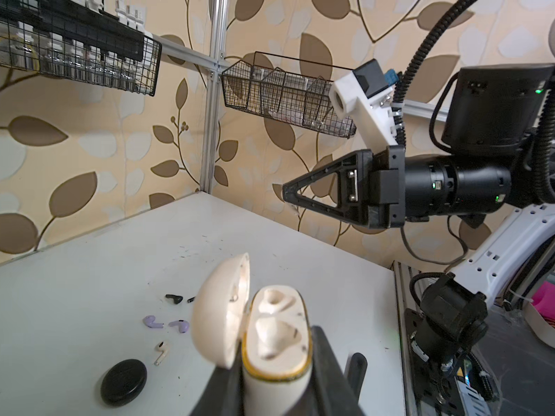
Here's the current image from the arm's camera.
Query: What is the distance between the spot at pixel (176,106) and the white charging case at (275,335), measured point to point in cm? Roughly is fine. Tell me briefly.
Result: About 77 cm apart.
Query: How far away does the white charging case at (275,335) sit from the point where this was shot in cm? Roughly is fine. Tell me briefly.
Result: Depth: 7 cm.
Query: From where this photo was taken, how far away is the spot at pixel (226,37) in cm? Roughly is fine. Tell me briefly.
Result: 75 cm, roughly.
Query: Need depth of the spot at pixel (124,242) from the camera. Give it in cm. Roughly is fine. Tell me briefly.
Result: Depth: 54 cm.
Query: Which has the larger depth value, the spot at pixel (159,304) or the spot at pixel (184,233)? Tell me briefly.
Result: the spot at pixel (184,233)
